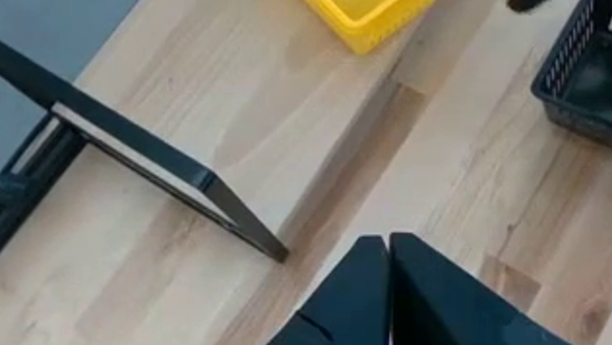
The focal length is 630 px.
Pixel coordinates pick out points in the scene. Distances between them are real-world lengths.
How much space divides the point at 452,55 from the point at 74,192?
32.0 centimetres

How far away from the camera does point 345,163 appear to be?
469 mm

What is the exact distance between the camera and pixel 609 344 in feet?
1.263

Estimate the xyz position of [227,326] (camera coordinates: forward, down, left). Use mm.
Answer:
(445, 108, 54)

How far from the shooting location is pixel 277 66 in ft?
1.493

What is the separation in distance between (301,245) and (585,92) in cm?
23.4

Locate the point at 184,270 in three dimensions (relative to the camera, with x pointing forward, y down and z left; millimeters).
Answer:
(467, 72, 88)

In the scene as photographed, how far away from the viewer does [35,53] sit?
171.9 centimetres

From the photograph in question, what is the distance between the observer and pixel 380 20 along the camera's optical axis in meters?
0.413

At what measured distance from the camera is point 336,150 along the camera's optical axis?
0.433 meters

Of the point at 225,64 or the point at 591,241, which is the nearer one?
the point at 591,241

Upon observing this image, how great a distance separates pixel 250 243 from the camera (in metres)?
0.446

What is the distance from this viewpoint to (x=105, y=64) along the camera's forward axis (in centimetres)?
47.8

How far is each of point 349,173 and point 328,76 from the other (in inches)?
2.90

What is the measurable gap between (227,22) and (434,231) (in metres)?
0.219

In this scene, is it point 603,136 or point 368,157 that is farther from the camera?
point 368,157

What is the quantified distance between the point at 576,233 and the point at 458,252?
79 mm

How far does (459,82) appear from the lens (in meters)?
0.474

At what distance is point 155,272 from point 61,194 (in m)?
0.111

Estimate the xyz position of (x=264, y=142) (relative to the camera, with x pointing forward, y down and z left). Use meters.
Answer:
(0.436, -0.021, 0.028)

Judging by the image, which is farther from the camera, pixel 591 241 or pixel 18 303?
pixel 18 303
